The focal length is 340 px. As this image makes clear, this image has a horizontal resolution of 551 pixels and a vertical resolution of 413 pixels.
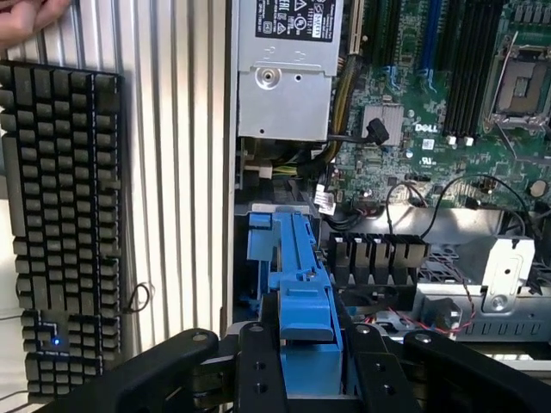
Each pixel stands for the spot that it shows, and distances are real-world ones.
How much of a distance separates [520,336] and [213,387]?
16.22 inches

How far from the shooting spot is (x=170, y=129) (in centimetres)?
39.7

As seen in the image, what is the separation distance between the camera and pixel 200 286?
457 millimetres

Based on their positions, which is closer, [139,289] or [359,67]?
[359,67]

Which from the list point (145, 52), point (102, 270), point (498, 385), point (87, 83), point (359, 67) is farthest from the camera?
point (102, 270)

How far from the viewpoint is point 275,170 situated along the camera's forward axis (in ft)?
1.046

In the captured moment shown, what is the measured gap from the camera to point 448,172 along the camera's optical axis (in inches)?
15.95

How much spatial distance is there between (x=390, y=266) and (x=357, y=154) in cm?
13.2

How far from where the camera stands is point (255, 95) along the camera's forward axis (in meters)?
0.230

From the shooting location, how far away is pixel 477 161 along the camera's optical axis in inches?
15.86

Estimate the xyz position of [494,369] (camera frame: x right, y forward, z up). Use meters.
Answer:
(0.057, 0.087, -0.041)

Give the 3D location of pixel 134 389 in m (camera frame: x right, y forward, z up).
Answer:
(-0.033, 0.080, -0.043)

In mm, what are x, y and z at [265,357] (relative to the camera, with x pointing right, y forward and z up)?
(-3, 90, -39)

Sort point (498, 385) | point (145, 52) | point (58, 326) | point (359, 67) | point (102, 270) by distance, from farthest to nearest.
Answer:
point (58, 326)
point (102, 270)
point (145, 52)
point (359, 67)
point (498, 385)

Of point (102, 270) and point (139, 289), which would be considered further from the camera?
point (139, 289)

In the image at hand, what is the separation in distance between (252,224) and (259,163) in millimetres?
80

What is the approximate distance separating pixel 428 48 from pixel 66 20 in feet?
1.272

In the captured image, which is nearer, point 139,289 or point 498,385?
point 498,385

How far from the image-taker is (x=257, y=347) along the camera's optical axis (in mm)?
95

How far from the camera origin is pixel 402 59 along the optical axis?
1.201ft

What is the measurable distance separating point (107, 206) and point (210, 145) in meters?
0.137

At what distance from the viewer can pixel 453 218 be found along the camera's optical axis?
0.435m

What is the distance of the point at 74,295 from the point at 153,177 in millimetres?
178
